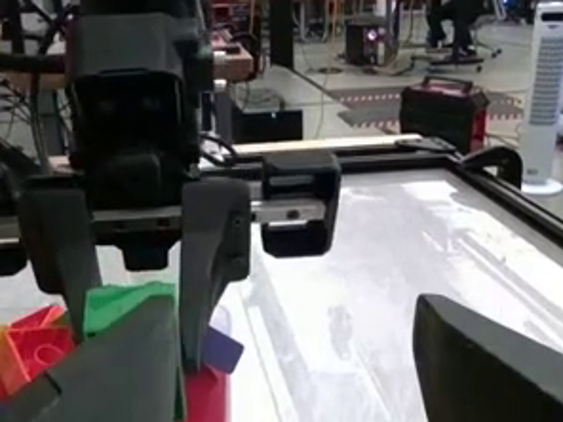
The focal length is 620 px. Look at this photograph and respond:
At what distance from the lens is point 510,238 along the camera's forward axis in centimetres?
60.4

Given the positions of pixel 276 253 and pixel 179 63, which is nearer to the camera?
pixel 179 63

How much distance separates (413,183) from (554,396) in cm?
70.3

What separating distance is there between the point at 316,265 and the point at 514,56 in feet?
14.620

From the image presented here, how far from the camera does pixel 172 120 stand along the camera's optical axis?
0.866ft

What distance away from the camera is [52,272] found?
0.246 meters

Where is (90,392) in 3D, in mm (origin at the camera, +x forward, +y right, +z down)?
(69, -22, 21)

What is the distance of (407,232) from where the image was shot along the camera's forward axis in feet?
2.022

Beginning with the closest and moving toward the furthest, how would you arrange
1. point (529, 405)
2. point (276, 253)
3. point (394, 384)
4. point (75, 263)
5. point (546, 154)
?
1. point (529, 405)
2. point (75, 263)
3. point (276, 253)
4. point (394, 384)
5. point (546, 154)

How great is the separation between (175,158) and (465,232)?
40.6 cm

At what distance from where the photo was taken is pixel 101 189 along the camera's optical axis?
0.266 meters

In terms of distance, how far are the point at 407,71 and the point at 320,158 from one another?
4.358 meters

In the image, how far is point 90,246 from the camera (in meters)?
0.242

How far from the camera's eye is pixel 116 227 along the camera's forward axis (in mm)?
276

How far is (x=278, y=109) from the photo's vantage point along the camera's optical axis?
2403mm

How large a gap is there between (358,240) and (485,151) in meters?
0.269

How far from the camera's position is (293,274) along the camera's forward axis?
0.533 m

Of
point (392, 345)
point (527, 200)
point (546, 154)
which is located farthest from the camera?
point (546, 154)

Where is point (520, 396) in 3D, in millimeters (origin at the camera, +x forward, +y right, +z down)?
(77, 28, 22)

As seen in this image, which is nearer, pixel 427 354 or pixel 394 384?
pixel 427 354

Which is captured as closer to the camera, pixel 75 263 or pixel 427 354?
pixel 427 354

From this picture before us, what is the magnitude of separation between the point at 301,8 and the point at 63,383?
15.643 ft

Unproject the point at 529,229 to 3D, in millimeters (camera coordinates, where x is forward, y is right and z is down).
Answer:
(624, 237, 18)
